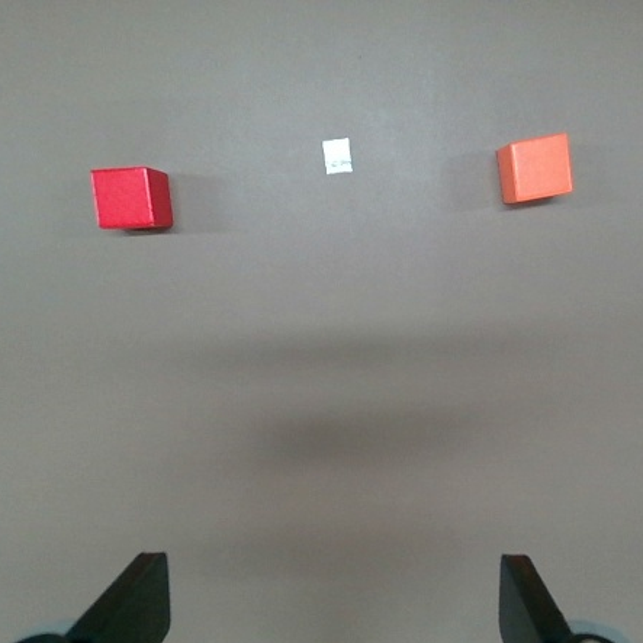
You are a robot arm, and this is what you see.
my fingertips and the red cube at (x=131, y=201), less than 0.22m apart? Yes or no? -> No
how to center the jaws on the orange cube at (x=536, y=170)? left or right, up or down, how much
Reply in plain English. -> 0.150m to the right and 0.191m up to line up with the orange cube at (x=536, y=170).
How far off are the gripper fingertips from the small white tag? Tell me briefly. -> The fingertips are 0.430m from the small white tag.
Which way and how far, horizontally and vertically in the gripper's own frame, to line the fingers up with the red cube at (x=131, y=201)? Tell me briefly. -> You'd move 0.198m to the left and 0.166m up.
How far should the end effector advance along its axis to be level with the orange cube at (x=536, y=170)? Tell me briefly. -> I'd say 0.333m.
